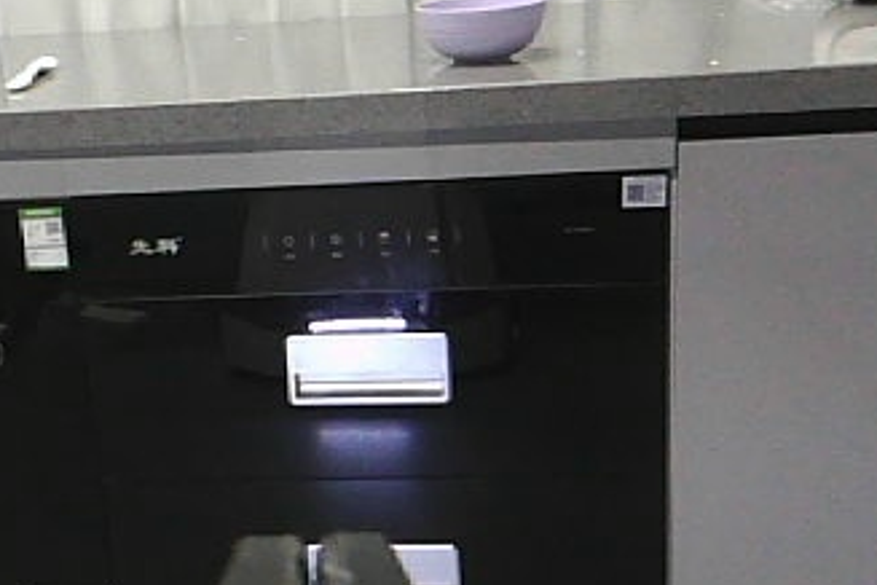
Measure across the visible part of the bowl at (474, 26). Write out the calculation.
Physical span ≈ 11.1 cm
Edge pixels: (422, 26), (537, 26)
Apparent span = 537 - 422 = 115 px
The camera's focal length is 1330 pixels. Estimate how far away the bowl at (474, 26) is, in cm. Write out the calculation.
Depth = focal length · physical span / apparent span = 1330 · 11.1 / 115 = 128.4 cm
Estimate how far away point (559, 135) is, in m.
1.21
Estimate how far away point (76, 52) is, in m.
1.66
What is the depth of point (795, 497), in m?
1.30
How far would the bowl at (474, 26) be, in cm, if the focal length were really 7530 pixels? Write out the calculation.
Depth = focal length · physical span / apparent span = 7530 · 11.1 / 115 = 726.8 cm
